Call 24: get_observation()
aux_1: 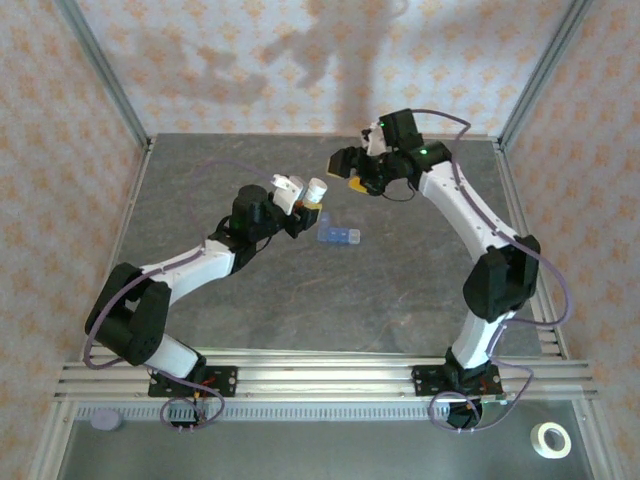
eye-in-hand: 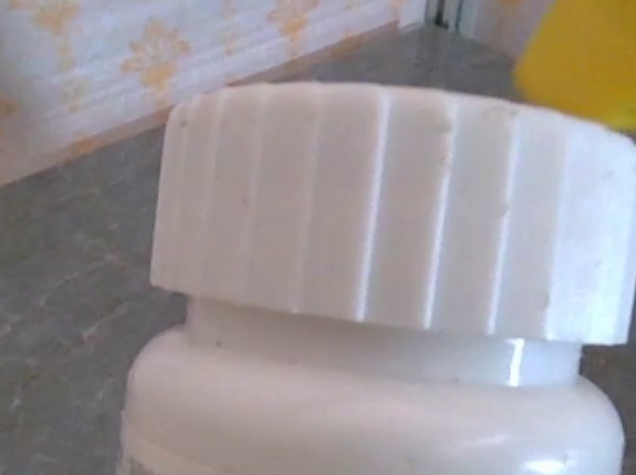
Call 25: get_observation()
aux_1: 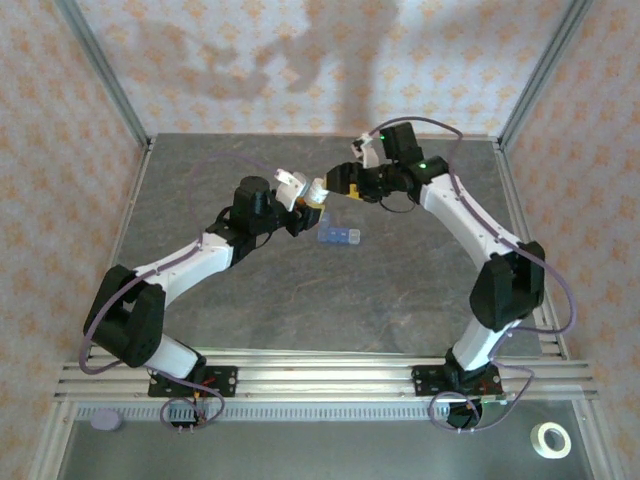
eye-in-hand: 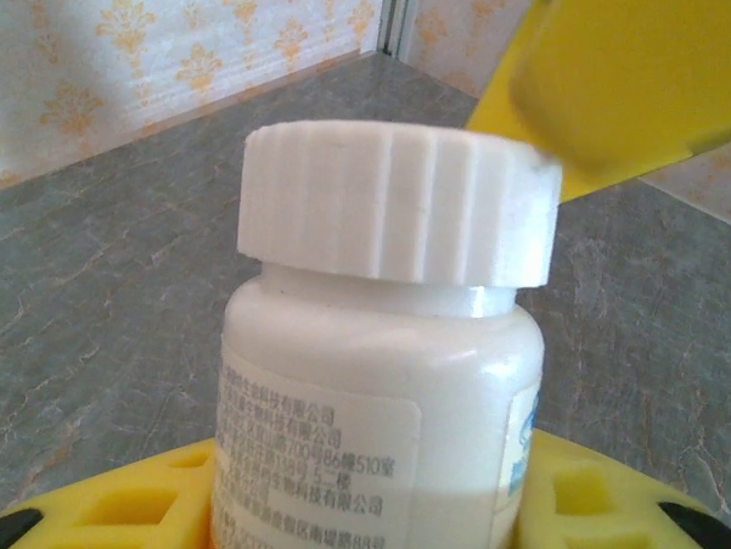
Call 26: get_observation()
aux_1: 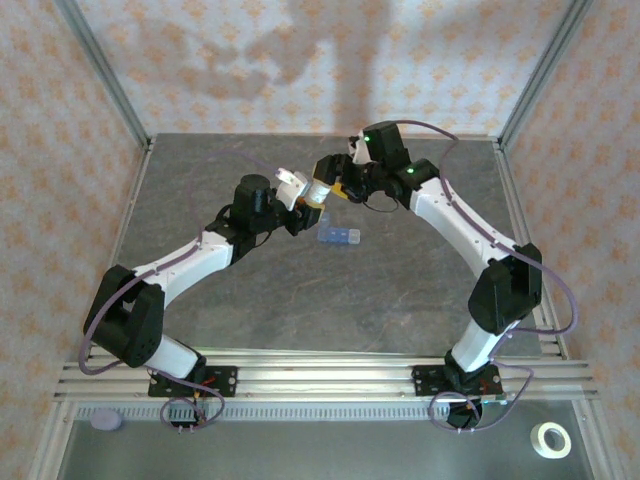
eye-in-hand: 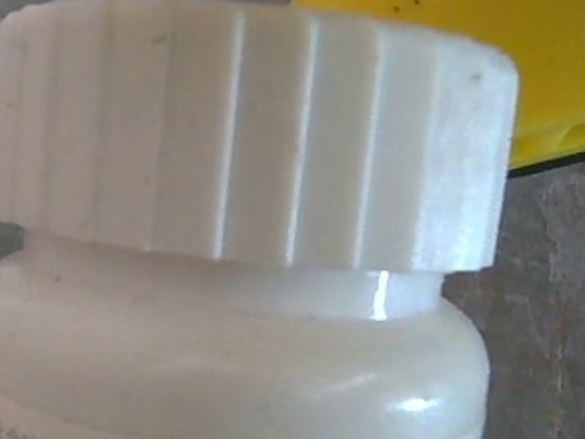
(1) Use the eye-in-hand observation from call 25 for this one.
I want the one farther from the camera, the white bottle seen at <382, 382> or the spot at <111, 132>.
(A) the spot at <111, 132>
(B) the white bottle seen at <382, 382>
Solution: (A) the spot at <111, 132>
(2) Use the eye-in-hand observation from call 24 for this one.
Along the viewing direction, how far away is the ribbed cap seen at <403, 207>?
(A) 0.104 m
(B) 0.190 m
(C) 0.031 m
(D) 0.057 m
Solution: (D) 0.057 m
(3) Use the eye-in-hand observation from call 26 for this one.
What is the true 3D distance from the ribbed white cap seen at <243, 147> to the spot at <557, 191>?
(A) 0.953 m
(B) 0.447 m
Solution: (B) 0.447 m
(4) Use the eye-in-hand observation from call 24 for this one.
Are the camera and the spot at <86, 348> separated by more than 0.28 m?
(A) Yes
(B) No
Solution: (A) Yes
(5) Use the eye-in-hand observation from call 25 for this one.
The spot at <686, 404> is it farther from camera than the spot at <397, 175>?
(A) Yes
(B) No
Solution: (A) Yes
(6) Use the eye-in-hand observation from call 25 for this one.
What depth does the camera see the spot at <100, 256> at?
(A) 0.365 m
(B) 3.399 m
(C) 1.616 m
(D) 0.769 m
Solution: (A) 0.365 m
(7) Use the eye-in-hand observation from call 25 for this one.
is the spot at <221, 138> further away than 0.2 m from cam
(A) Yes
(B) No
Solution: (A) Yes
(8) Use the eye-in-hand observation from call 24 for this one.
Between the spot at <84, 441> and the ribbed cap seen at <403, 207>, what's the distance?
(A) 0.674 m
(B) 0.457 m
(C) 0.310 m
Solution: (C) 0.310 m
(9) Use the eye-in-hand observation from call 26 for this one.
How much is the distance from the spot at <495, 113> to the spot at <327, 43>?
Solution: 0.017 m
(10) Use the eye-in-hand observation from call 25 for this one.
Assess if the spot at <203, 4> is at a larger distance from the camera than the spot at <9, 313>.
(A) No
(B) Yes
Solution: (B) Yes
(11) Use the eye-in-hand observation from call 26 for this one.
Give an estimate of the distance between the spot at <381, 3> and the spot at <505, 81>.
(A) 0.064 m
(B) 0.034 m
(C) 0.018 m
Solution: (B) 0.034 m
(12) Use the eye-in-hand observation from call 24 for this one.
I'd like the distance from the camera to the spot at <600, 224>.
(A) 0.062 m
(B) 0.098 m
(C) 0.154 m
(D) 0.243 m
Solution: (A) 0.062 m
